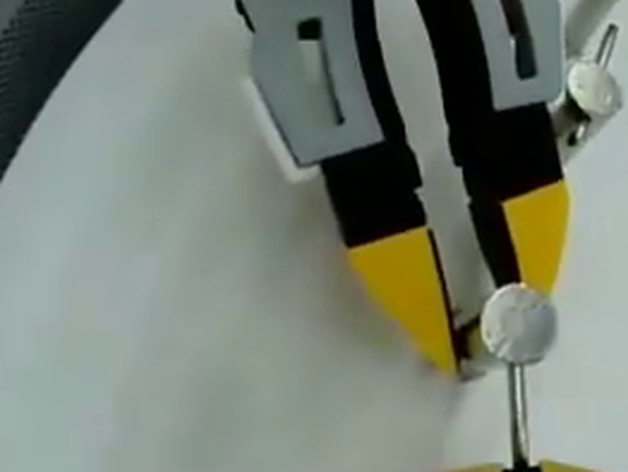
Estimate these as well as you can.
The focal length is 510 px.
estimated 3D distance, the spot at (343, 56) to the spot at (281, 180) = 0.082 m
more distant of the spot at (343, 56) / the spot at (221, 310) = the spot at (221, 310)
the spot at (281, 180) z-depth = 0.191 m
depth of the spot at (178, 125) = 0.200 m
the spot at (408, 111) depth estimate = 0.196 m
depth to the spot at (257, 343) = 0.175 m
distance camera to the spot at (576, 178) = 0.185 m
